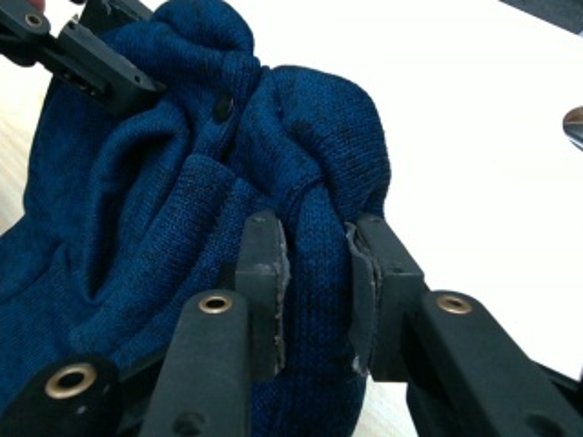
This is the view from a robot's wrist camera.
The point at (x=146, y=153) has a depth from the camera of 16 cm.
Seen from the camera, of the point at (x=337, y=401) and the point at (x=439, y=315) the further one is the point at (x=337, y=401).
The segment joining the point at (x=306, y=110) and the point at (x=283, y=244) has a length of 4 cm.
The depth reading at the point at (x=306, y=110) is 11 cm.
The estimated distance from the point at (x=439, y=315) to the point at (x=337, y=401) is 5 cm.
